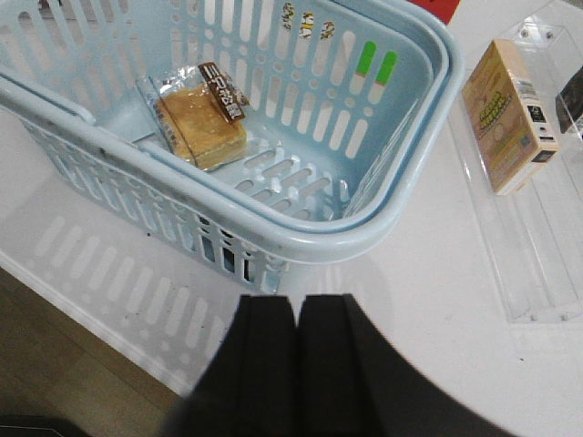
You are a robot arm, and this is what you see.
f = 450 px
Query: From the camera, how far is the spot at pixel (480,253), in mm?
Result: 461
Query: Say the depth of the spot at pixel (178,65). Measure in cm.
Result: 48.9
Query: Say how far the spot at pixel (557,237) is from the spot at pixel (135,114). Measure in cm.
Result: 47.1
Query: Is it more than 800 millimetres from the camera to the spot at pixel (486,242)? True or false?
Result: False.
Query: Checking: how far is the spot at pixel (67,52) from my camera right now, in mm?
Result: 376
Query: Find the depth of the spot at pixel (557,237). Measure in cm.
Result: 48.5
